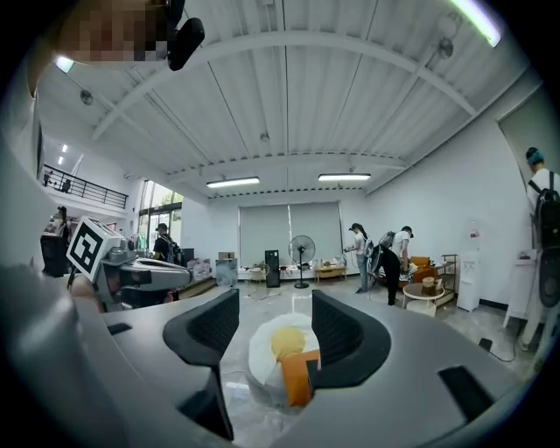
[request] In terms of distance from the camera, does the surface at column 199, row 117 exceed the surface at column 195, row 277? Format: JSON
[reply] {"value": false}
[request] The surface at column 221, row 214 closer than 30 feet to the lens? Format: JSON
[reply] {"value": true}
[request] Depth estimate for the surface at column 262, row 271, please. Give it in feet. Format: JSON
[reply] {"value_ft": 12.2}
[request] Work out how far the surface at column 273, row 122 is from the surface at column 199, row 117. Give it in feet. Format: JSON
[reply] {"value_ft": 3.3}
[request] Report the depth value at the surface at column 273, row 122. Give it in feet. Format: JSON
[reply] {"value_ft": 5.1}
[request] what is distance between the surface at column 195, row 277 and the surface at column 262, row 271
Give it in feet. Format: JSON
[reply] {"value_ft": 6.4}
